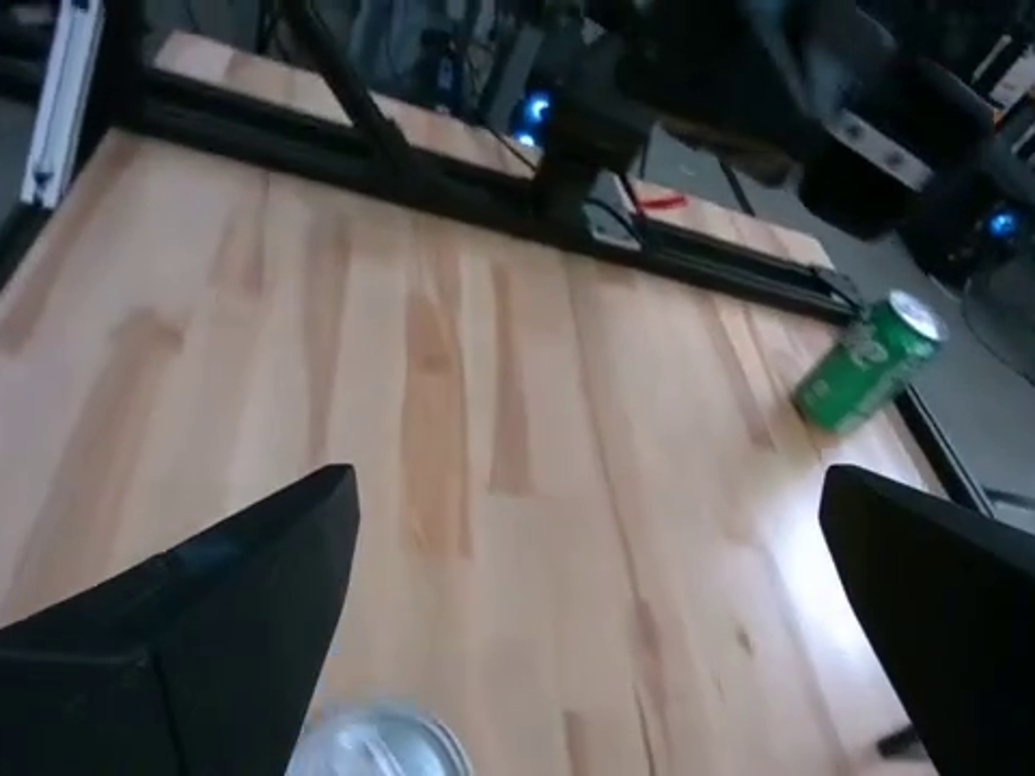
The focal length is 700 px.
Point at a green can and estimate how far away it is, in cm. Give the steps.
Position in the image: (887, 345)
Endpoints: (813, 424), (924, 307)
Size in pixels = √((924 - 813)² + (424 - 307)²) = 161 px
True size ≈ 12.8 cm
Distance = focal length × true size / size in pixels = 700 × 12.8 / 161 = 55.7 cm
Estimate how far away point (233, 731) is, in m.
0.071
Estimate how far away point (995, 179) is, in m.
3.018
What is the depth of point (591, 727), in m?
0.351
